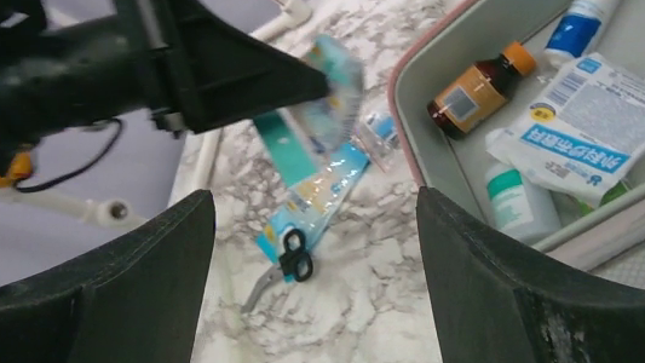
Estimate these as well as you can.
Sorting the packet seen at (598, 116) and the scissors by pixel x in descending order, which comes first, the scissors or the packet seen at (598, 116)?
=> the packet
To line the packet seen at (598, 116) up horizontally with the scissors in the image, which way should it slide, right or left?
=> left
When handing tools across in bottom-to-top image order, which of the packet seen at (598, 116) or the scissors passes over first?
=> the scissors
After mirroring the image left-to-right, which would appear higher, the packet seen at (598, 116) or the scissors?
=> the packet
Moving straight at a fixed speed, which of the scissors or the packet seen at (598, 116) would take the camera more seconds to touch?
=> the scissors
